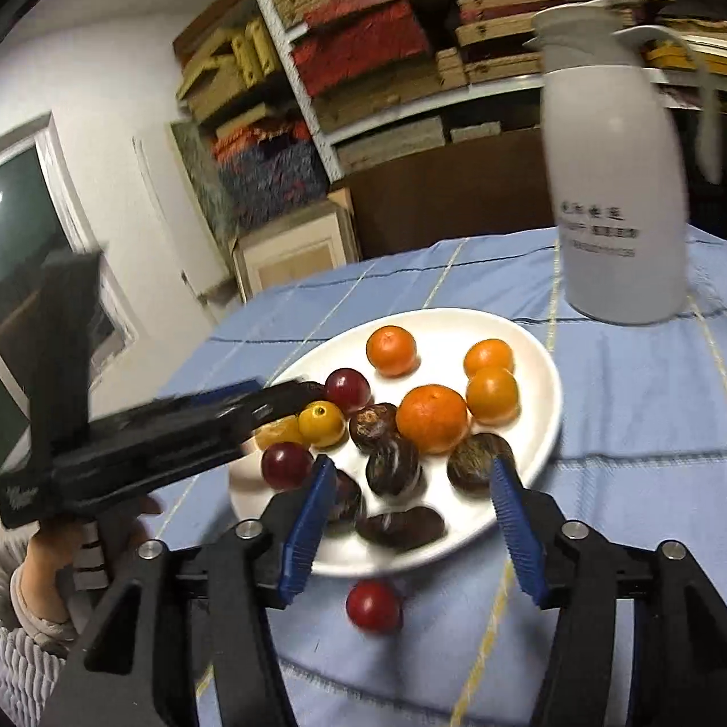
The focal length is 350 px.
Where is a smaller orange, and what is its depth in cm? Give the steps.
Position in the image: (490, 353)
Edges: (463, 360), (512, 354)
Span in the image = √((512 − 463)² + (360 − 354)²) = 49 px
Actual span ≈ 3.7 cm
Depth = focal length × actual span ÷ span in the image = 350 × 3.7 ÷ 49 = 26.4 cm
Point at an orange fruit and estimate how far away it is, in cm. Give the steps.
Position in the image: (492, 394)
Edges: (466, 395), (518, 395)
Span in the image = 518 − 466 = 52 px
Actual span ≈ 3.5 cm
Depth = focal length × actual span ÷ span in the image = 350 × 3.5 ÷ 52 = 23.6 cm
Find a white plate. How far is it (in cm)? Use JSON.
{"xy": [445, 332], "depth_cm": 32.9}
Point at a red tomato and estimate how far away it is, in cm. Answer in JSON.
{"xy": [372, 604], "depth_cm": 15.0}
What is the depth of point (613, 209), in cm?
22.7
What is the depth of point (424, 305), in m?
0.427
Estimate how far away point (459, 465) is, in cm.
19.5
